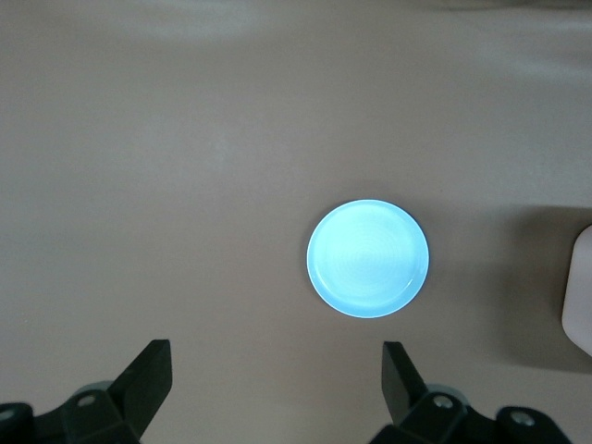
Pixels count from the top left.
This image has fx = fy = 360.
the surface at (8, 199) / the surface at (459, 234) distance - 756 millimeters
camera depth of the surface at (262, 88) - 556 millimeters
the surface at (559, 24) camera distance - 508 millimeters
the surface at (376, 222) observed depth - 557 millimeters
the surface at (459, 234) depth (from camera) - 555 millimeters
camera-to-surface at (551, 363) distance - 565 millimeters
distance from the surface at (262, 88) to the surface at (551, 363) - 632 millimeters
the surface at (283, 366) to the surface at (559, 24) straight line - 666 millimeters
